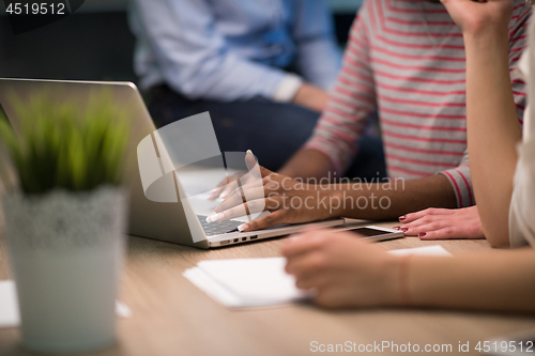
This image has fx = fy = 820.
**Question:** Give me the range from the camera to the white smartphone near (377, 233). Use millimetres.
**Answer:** The white smartphone near (377, 233) sits about 1149 mm away.

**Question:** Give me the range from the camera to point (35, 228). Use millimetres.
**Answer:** Point (35, 228) sits about 797 mm away.

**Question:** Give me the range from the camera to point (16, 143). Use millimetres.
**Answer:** Point (16, 143) sits about 790 mm away.

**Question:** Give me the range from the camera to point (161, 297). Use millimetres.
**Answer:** Point (161, 297) sits about 937 mm away.

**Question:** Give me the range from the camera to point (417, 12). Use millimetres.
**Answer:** Point (417, 12) sits about 1667 mm away.

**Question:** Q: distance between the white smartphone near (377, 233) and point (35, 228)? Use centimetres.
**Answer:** Roughly 51.8 cm.

